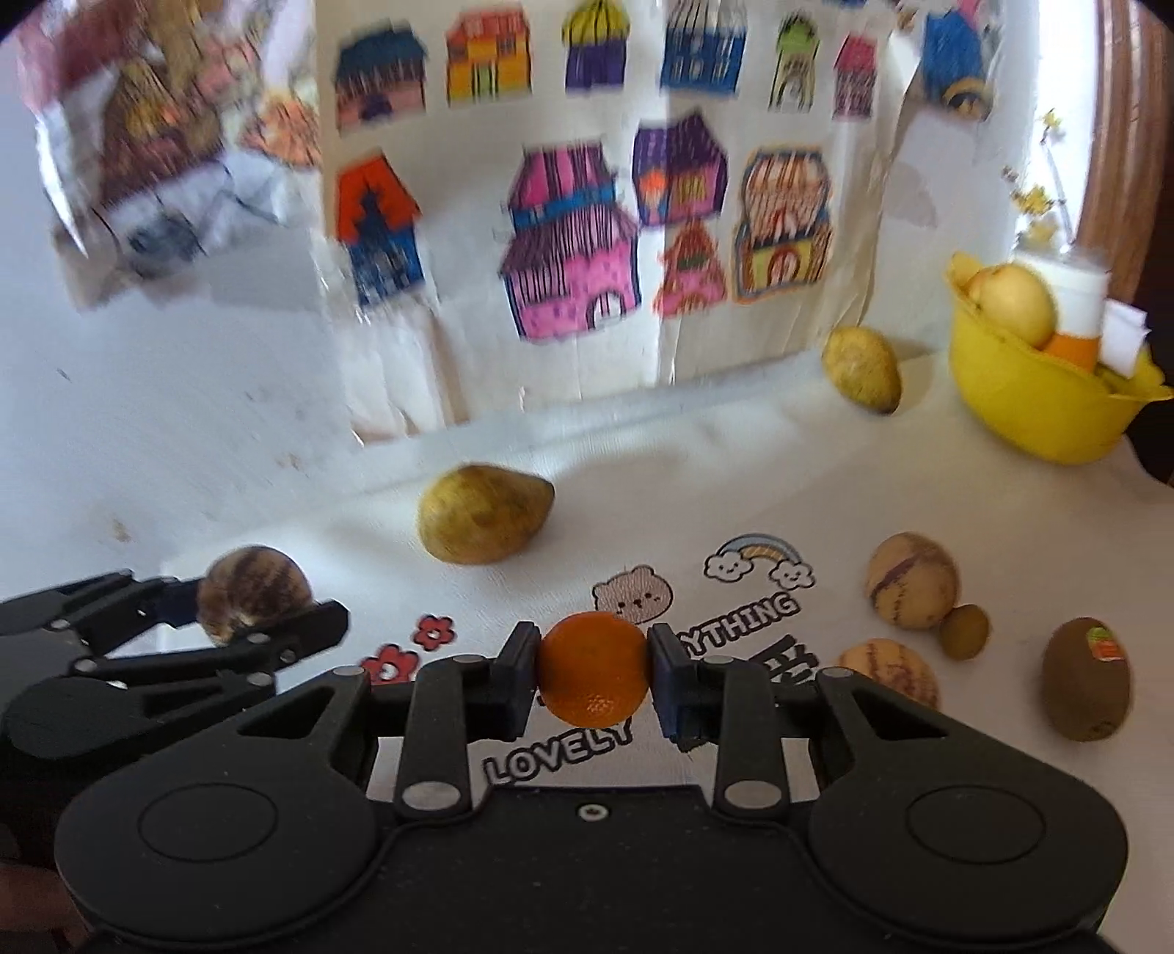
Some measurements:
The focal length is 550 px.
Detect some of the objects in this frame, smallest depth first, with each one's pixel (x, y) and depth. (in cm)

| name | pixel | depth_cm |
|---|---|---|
| small brown round fruit | [246, 588] | 17.6 |
| small brown round fruit | [964, 632] | 21.8 |
| paper with house drawings | [531, 204] | 25.2 |
| yellow round fruit | [473, 514] | 25.6 |
| yellow round fruit | [1012, 296] | 25.6 |
| yellow round fruit | [860, 362] | 35.6 |

